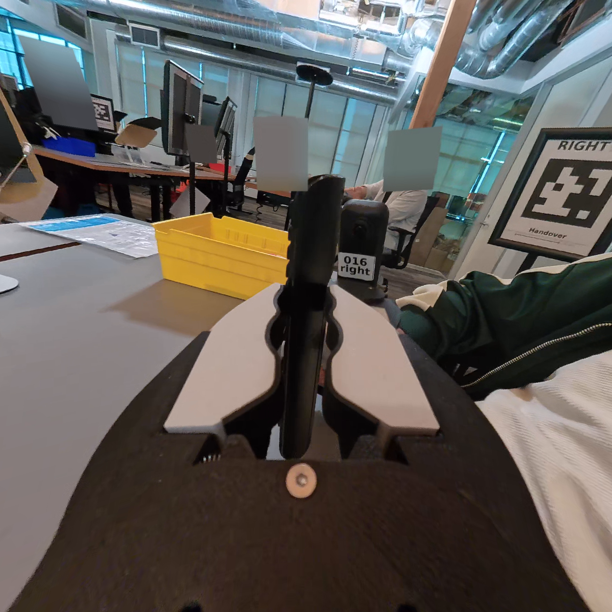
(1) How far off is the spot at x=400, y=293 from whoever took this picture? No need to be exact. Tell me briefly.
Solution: Looks like 3.0 m.
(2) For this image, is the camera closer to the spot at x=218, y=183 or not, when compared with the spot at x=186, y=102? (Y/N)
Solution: N
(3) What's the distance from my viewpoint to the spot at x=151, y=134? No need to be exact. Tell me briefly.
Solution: Looks like 2.3 m.
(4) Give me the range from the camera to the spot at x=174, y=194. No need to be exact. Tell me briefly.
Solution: Depth: 3.7 m.
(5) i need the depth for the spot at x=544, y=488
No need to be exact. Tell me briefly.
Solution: Depth: 0.2 m.
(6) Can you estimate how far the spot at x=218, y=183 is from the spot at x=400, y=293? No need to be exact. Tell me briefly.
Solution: Approximately 3.2 m.
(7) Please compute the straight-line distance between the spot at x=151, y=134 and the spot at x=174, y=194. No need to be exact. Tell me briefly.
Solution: Around 1.4 m.
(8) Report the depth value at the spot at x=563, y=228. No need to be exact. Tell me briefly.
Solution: Estimated at 0.7 m.
